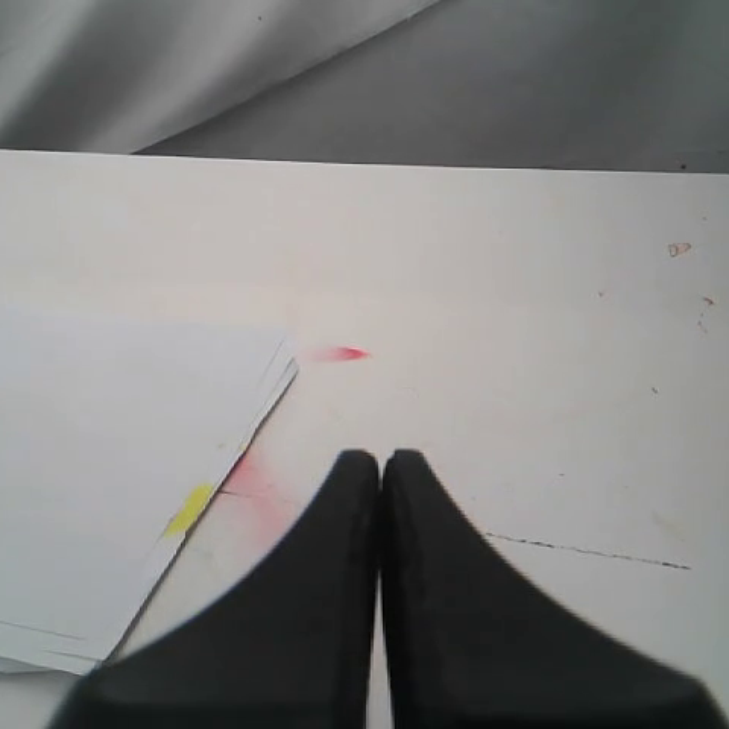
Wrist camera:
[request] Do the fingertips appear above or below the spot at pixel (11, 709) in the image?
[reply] above
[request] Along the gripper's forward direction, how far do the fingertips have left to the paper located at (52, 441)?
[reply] roughly 252 mm
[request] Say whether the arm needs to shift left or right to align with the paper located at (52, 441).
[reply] left
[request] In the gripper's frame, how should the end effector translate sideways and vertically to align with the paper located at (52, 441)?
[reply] left: 165 mm, down: 117 mm
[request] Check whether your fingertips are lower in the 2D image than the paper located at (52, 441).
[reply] yes
